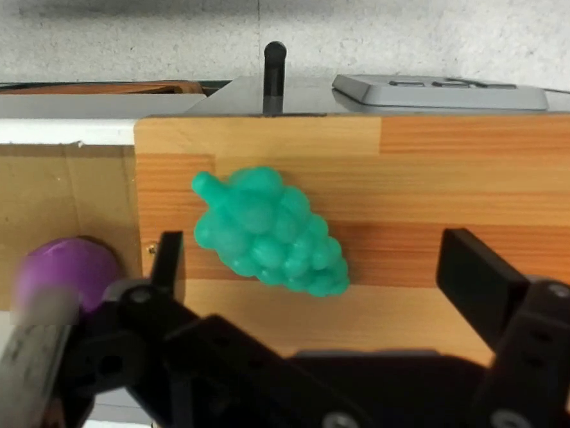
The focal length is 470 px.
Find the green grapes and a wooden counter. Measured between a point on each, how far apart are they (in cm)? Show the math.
Green grapes: at (277, 235), depth ≈ 18.0 cm
Wooden counter: at (461, 177), depth ≈ 20.2 cm
Difference in the image plane ≈ 8.4 cm
Depth difference = 20.2 - 18.0 = 2.2 cm
Straight-line distance = √(difference in the image plane² + depth difference²) = √(8.4² + 2.2²) = 8.7 cm
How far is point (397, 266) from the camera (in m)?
0.216
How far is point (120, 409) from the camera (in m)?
0.263
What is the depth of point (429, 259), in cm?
21.3
